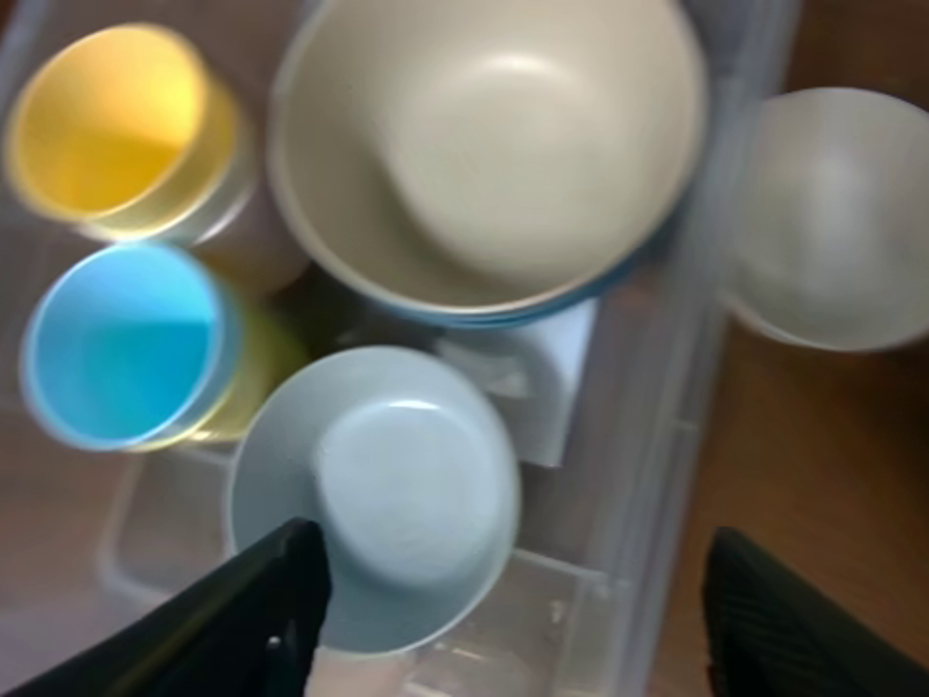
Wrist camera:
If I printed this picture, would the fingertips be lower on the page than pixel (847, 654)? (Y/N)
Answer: N.
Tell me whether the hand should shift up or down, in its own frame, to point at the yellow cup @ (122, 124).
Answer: Move up.
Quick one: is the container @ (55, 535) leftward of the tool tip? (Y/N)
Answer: Y
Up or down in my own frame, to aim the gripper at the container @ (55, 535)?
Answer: Move the gripper down.
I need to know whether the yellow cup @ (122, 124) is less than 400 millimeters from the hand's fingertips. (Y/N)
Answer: Y
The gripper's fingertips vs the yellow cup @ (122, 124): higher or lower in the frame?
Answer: The gripper's fingertips are lower in the frame.
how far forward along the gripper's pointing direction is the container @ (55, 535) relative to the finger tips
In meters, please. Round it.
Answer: Something like 0.19 meters.
